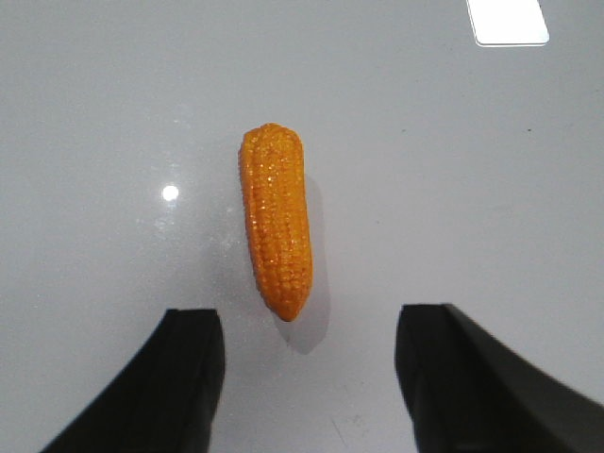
From the camera, how far is the orange corn located at (276, 219), in centimeters? Tell me briefly.
The depth is 29.2 cm.
Quick one: the spot at (77, 107) nearer the lens than the spot at (562, 296)? Return a boolean.
False
Camera distance of the spot at (373, 313), in centimeters? Tell me briefly.
Around 30.7 cm.
